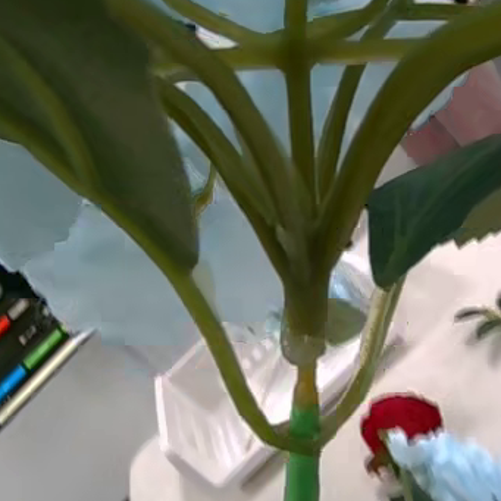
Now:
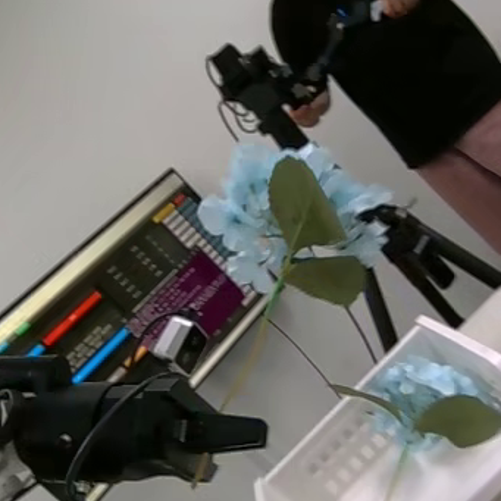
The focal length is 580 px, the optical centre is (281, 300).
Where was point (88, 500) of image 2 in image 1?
out of view
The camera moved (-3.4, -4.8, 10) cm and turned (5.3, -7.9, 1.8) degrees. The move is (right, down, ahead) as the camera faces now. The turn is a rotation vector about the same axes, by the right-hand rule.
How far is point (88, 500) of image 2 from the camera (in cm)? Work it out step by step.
Match in image 1: out of view, so can't triangulate
Depth ≈ 182.6 cm
